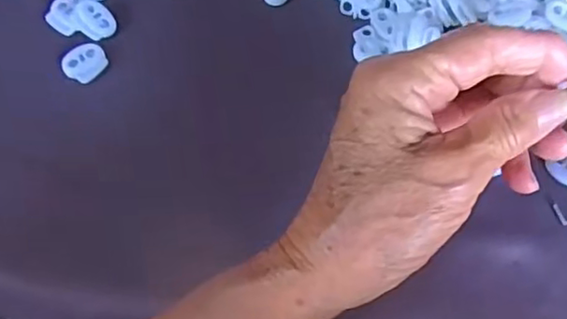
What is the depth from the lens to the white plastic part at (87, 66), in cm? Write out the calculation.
Edges: (66, 77), (102, 48)
Actual span parallel to the image plane ≈ 2.4 cm
Span in the image = √((102 - 66)² + (77 - 48)²) = 46 px
Focal length ≈ 630 px
Depth = focal length · actual span / span in the image = 630 · 2.4 / 46 = 32.9 cm
